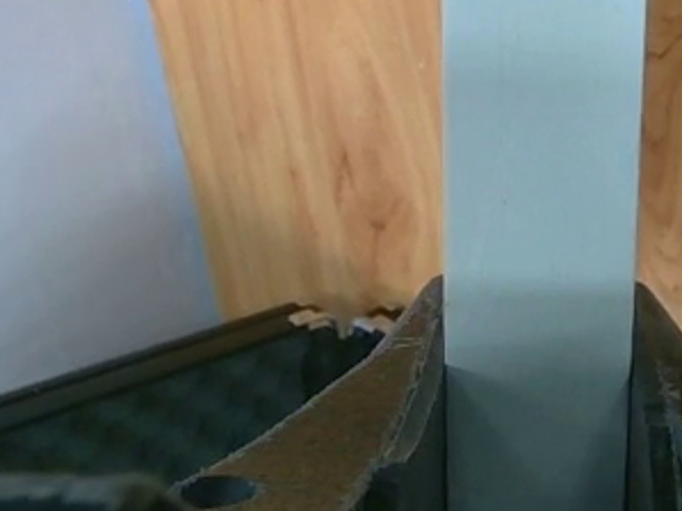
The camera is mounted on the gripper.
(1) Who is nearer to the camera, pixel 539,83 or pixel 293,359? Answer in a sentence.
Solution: Pixel 539,83 is nearer the lens.
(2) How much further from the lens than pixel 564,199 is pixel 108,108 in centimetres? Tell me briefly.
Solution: 52.7 centimeters behind.
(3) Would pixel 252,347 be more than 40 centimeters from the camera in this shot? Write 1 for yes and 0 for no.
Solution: 1
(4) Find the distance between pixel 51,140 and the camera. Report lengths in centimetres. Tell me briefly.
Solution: Maybe 60.4 centimeters.
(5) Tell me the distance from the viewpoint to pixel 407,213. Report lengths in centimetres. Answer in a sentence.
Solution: It's roughly 54.2 centimeters from the lens.
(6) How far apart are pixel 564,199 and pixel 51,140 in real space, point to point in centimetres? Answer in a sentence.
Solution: My estimate is 54.1 centimeters.
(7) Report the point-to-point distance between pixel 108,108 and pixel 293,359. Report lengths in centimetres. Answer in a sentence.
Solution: It comes to 19.5 centimeters.
